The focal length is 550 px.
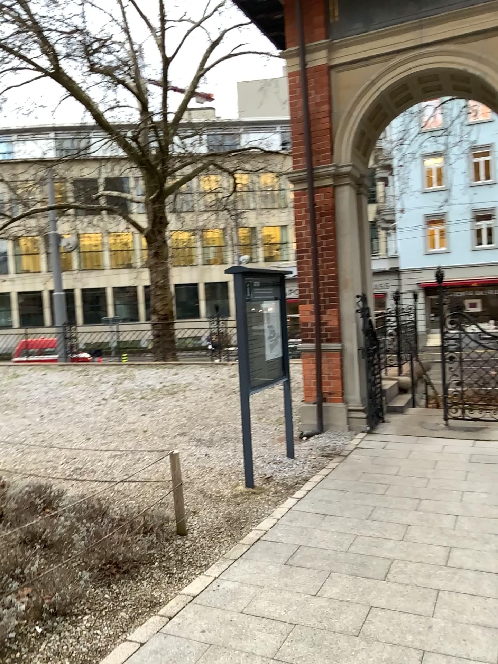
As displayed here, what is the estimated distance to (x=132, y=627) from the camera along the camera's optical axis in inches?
106

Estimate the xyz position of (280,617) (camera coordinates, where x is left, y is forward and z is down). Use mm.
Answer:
(-158, 2709, 1436)

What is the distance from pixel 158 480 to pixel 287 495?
1.12 meters

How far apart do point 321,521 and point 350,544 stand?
45 cm

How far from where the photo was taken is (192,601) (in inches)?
114

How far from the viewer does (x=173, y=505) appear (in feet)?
12.3

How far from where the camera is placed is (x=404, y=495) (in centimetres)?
447

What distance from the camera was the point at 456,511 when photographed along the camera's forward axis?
407cm

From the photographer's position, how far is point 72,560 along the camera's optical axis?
309 centimetres

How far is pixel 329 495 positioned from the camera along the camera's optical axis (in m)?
4.55

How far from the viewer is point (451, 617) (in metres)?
2.67

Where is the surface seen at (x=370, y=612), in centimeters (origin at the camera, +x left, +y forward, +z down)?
(-61, 273, 142)

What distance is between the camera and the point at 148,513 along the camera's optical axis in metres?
3.55

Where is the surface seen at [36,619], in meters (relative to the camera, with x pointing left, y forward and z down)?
(1.06, 2.76, 1.48)
